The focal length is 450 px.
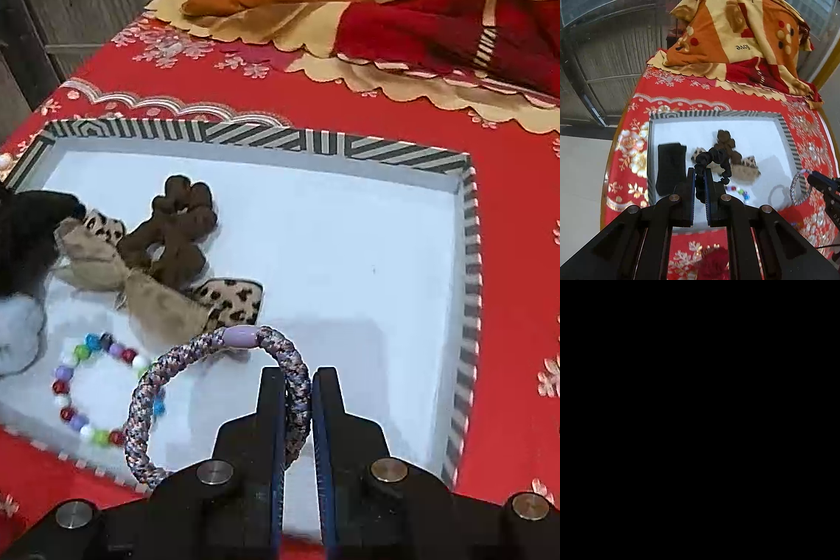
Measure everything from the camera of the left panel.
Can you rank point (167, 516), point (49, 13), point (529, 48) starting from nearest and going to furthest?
point (167, 516) < point (529, 48) < point (49, 13)

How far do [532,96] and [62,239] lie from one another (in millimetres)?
389

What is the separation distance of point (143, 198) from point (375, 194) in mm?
162

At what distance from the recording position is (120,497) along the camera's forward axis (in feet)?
0.69

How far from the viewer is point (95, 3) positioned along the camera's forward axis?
31.41 inches

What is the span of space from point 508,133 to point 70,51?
3.485 ft

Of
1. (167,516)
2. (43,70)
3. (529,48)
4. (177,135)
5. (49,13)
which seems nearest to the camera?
(167,516)

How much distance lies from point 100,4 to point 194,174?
78.0 cm

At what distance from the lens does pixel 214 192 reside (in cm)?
30.6

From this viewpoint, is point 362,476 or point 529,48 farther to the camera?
point 529,48

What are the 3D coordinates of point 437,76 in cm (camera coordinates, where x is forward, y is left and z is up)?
(35.6, -14.0, 17.9)

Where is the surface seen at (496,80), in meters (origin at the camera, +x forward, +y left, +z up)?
(0.348, -0.195, 0.179)

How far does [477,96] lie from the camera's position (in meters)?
0.34

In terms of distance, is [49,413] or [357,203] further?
[357,203]

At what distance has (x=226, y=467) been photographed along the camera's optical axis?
0.245 ft

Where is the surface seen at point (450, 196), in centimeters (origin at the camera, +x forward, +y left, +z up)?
(28.3, -11.2, 5.4)

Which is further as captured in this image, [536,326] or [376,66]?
[376,66]

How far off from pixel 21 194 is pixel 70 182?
0.06m

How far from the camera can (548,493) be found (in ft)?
0.61

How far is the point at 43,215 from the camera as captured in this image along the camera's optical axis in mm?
281

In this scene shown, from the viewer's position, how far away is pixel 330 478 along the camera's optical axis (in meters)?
0.08

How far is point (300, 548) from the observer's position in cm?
19.1

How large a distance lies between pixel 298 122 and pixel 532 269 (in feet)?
0.67
